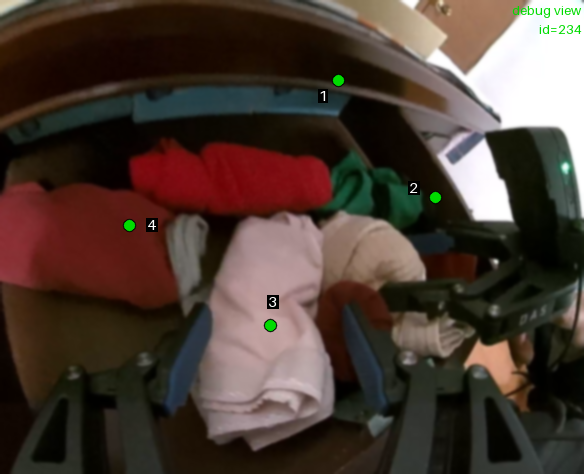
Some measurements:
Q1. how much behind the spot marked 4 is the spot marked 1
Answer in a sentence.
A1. The spot marked 1 is farther from the camera than the spot marked 4 by 4.6 centimeters.

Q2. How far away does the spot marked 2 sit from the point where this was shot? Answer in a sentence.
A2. The estimated depth of the spot marked 2 from the camera is 22.5 centimeters.

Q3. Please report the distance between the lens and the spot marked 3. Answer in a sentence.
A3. From where the picture was taken, the spot marked 3 is about 10.8 centimeters away.

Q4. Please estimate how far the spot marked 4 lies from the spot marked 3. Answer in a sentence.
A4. In the real scene, the spot marked 4 and the spot marked 3 are separated by 8.0 centimeters, point to point.

